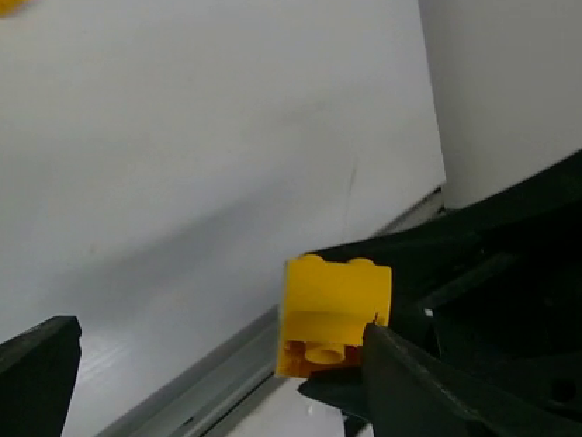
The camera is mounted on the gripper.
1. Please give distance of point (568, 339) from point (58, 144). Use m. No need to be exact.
About 0.28 metres
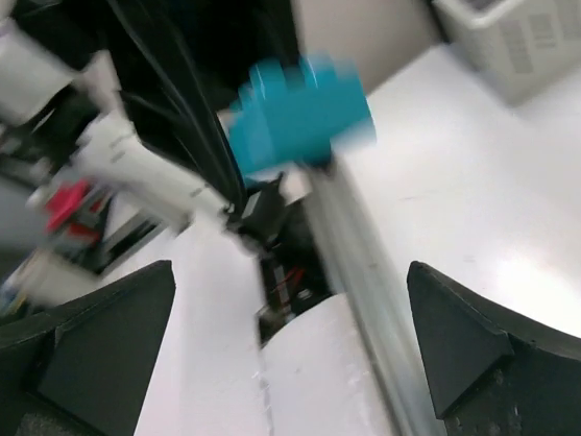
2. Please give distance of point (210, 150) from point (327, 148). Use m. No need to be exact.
About 0.06 metres
